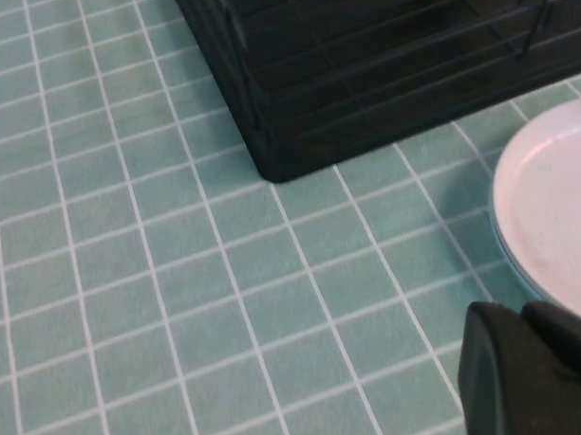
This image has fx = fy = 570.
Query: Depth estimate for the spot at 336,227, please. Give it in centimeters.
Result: 39.8 cm
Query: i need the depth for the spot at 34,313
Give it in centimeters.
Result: 39.0 cm
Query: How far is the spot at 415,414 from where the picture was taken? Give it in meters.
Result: 0.324 m
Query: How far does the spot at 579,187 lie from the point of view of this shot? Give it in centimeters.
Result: 38.9 cm
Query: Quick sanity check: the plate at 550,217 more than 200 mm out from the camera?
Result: yep
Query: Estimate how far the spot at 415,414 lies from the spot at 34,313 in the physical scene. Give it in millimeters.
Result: 256 mm
